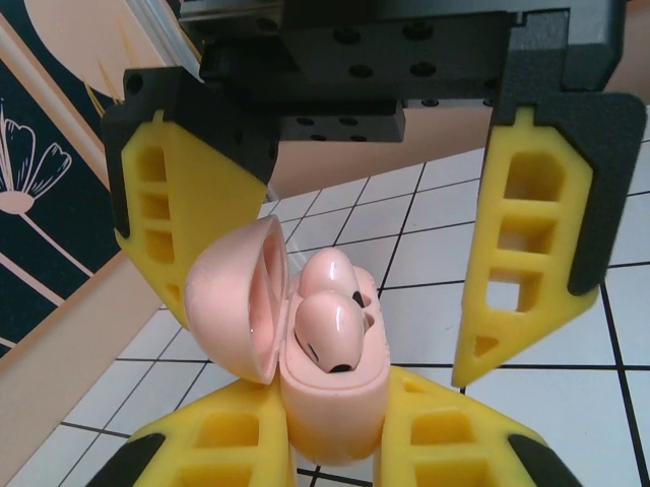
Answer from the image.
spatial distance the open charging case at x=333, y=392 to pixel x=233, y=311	0.021 meters
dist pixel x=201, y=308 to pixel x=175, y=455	0.022 meters
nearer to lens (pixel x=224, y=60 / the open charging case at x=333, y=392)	The open charging case at x=333, y=392
